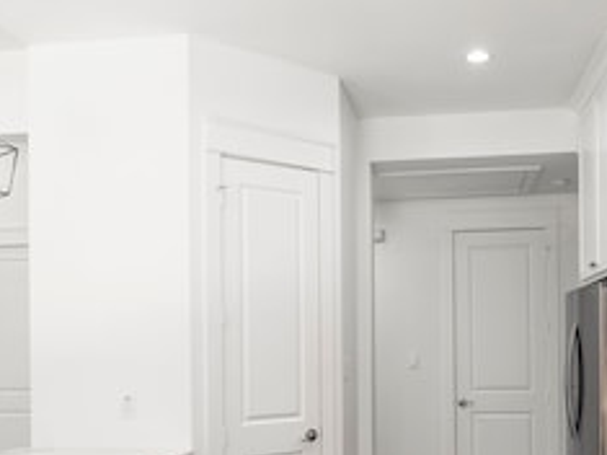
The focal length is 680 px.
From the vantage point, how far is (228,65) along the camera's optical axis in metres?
3.63

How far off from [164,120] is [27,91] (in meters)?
0.78

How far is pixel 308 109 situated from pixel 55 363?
1851mm

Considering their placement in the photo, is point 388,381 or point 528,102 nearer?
point 528,102

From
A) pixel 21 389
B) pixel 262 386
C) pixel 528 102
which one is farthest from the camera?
pixel 21 389

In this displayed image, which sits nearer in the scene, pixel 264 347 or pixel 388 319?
pixel 264 347

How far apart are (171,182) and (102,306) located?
27.4 inches

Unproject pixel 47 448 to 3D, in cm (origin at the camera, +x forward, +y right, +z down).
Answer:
(333, -123, 110)

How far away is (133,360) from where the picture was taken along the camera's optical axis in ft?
11.0

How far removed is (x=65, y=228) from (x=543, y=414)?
3883 mm

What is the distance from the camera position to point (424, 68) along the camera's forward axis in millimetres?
3856

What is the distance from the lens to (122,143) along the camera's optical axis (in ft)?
11.6

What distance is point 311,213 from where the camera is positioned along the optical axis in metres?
3.76

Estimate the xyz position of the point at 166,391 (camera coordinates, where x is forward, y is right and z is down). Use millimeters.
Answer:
(3276, -644, 808)

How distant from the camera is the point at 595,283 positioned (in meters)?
3.47

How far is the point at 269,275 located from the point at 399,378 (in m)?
2.48

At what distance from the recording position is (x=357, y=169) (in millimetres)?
4589

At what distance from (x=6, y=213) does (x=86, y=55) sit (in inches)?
94.5

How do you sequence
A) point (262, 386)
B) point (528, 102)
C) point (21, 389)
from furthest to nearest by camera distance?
point (21, 389)
point (528, 102)
point (262, 386)

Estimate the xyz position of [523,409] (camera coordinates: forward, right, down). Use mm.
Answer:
(5324, 1820, 1510)

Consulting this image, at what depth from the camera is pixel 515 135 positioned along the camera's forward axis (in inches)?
177

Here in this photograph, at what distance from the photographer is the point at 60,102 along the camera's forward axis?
364 centimetres

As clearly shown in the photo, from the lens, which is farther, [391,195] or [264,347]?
[391,195]
